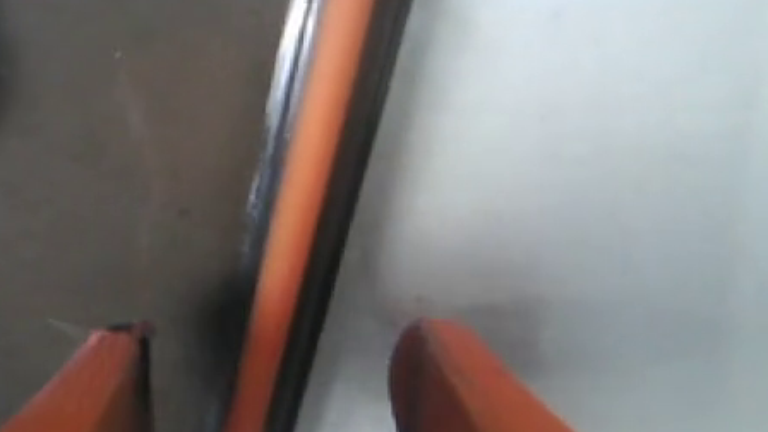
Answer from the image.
the lid @ (52, 42) vertical displacement from fingertip boresight, wrist camera: 4.5 centimetres up
side shift to align with the lid @ (52, 42): 3.3 centimetres left
fingertip approach offset of the lid @ (52, 42): 1.9 centimetres
